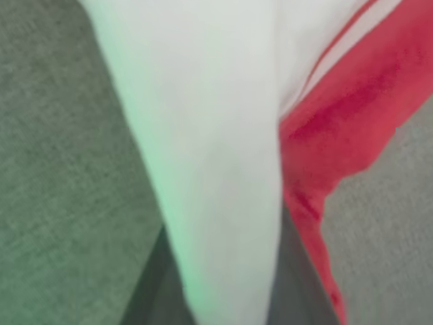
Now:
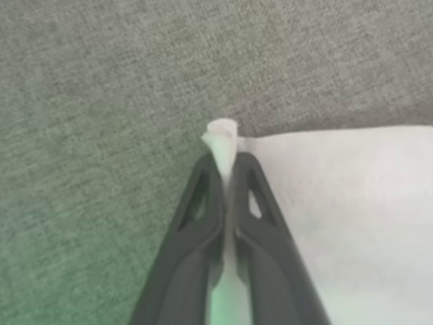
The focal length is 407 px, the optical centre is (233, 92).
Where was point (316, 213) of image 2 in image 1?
out of view
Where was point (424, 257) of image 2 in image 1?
out of view
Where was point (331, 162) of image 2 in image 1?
out of view
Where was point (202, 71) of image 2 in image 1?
out of view
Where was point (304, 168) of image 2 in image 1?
out of view
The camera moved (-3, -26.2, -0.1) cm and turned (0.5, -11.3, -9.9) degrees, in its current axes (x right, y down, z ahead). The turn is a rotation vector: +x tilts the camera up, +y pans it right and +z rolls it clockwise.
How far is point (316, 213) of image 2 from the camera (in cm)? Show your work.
Match in image 1: out of view, so can't triangulate
Estimated depth ≈ 10.5 cm
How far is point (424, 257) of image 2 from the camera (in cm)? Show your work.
Match in image 1: out of view, so can't triangulate
Estimated depth ≈ 10.4 cm
